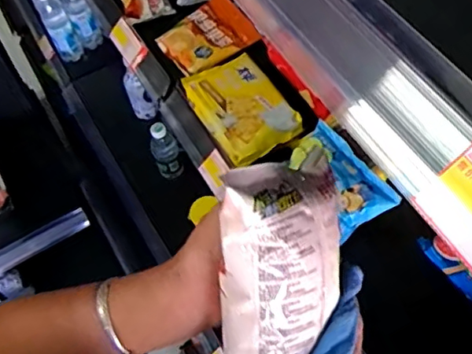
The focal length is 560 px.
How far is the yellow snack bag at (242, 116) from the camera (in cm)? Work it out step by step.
Edge pixels: (205, 69), (267, 154)
True size ~ 12.7 cm
Apparent size = sqrt((267 - 205)**2 + (154 - 69)**2) = 105 px
Distance from the camera = focal length * true size / apparent size = 560 * 12.7 / 105 = 67.7 cm
